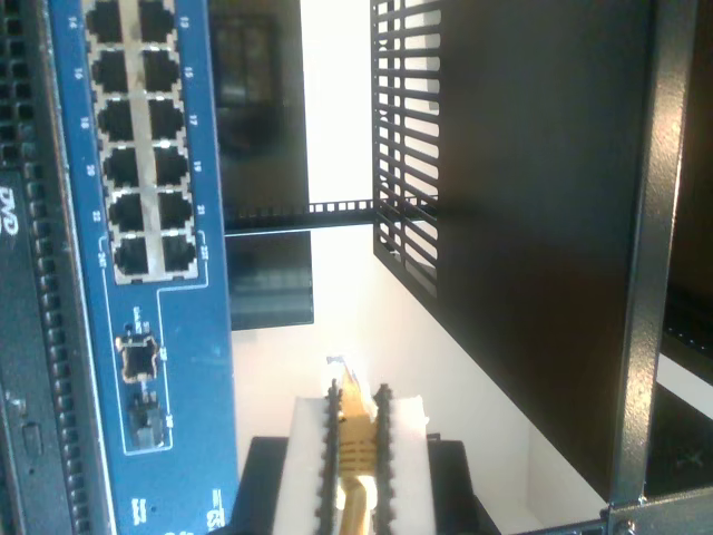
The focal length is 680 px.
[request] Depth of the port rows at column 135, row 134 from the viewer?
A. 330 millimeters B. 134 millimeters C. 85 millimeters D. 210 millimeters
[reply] D. 210 millimeters
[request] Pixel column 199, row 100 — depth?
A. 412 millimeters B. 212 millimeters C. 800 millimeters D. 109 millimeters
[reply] B. 212 millimeters
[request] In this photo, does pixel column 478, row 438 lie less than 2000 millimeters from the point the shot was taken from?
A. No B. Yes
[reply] A. No
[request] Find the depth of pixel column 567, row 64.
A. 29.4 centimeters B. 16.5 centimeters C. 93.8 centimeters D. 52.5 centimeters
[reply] A. 29.4 centimeters
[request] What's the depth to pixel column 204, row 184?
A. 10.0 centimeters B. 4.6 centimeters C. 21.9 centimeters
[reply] C. 21.9 centimeters
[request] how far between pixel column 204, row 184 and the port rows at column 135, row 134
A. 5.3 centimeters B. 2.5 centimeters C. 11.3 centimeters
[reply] B. 2.5 centimeters
